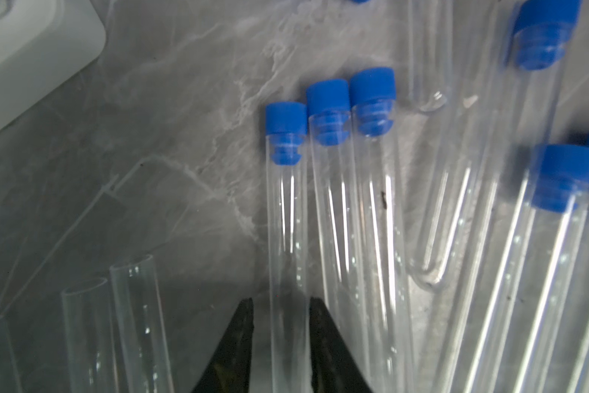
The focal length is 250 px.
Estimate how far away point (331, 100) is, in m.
0.089
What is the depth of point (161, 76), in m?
0.106
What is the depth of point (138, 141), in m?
0.107
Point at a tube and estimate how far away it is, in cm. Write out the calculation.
Pixel: (285, 124)
Edge pixels: (268, 247), (306, 247)
Size in pixels = 306 - 268 = 38 px
Actual size ~ 1.5 cm
Depth = focal length * actual size / size in pixels = 250 * 1.5 / 38 = 9.9 cm
